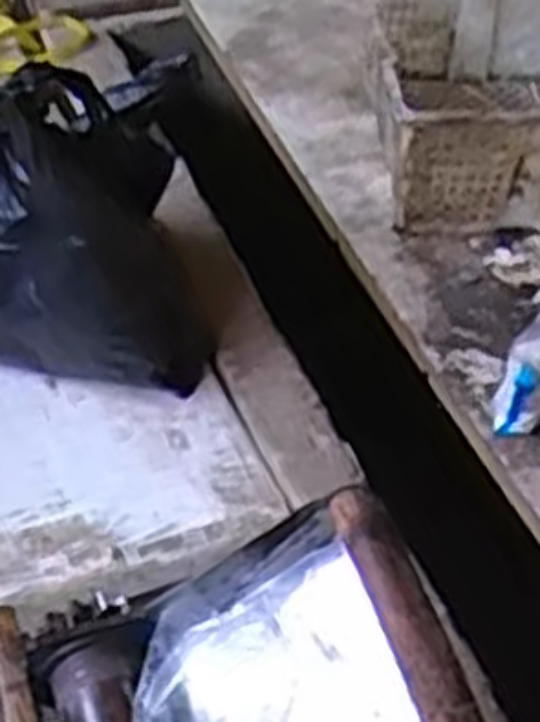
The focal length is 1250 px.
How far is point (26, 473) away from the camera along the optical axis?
1109 mm

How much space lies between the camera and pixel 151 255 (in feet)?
3.639

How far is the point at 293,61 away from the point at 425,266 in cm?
42.5

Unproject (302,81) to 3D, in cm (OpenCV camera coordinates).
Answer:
(4.2, -34.4, 158.8)

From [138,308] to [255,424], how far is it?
0.150 metres

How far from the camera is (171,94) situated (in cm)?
113.7

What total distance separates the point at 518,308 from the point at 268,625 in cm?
70.3

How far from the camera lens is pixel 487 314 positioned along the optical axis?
4.179 feet

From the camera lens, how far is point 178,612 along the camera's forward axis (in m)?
0.673

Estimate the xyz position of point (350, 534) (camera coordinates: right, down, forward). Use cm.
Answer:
(4.3, 9.1, 65.6)

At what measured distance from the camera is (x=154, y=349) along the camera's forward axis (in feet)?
3.861

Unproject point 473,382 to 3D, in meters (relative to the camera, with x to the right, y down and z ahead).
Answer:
(0.193, 0.021, 1.187)

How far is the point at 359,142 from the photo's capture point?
1458mm

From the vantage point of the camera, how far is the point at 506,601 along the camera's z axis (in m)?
1.535

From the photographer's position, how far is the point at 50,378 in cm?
119.5

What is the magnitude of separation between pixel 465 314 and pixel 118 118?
1.321 feet
